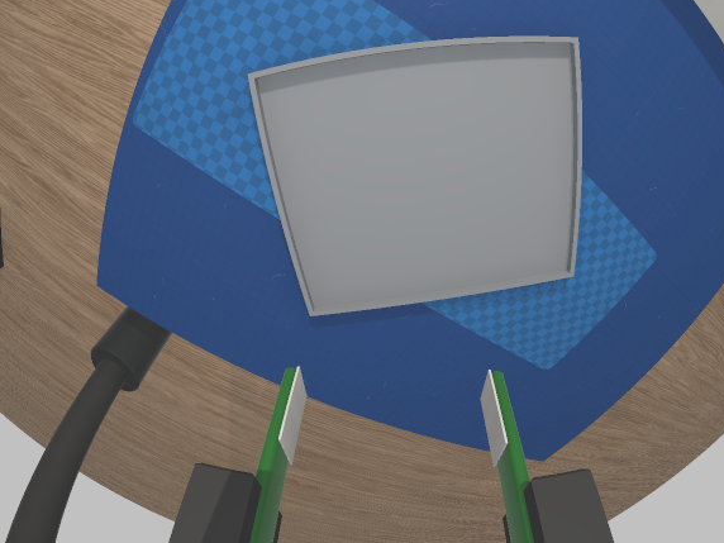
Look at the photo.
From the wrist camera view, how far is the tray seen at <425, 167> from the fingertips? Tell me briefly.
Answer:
roughly 237 mm
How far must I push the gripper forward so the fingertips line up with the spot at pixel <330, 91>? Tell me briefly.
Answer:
235 mm in the pointing direction.
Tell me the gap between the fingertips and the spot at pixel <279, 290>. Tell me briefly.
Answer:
About 291 mm.
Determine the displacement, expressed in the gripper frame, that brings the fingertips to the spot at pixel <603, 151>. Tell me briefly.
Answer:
Shift 199 mm right, 9 mm up and 248 mm forward.
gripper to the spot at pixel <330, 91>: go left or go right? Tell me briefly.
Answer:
I'm going with left.
